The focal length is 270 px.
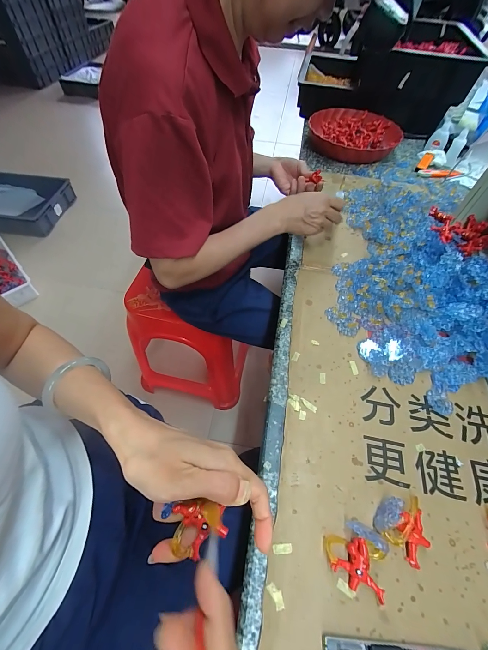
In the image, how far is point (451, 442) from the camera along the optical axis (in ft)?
1.105

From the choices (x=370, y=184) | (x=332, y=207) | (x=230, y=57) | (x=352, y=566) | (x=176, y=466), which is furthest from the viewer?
(x=370, y=184)

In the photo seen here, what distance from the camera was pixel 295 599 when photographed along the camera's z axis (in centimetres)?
25.1

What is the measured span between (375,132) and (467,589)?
3.064ft

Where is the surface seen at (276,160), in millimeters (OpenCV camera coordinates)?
(70, -356, 592)

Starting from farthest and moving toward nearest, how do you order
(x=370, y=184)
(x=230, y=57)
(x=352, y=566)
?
(x=370, y=184) > (x=230, y=57) > (x=352, y=566)

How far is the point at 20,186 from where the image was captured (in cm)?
203.3

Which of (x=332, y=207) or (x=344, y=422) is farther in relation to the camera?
(x=332, y=207)

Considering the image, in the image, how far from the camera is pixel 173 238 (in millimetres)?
425

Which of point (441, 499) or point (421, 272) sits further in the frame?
point (421, 272)

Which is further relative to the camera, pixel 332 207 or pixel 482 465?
pixel 332 207

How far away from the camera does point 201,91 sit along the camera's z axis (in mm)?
338

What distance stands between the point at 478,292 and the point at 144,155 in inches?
20.18

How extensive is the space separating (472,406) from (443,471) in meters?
0.106

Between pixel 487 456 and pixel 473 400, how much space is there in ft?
0.235

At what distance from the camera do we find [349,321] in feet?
1.374

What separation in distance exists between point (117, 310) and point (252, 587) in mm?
1346

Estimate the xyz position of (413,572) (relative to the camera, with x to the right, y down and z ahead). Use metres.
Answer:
(0.166, 0.242, 0.267)

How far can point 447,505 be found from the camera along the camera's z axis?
29.9 cm

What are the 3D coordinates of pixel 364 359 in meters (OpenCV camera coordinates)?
(0.173, 0.050, 0.391)

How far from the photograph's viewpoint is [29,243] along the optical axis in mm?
1616

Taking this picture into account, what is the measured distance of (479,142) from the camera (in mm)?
740

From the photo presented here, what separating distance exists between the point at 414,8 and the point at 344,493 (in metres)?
1.580
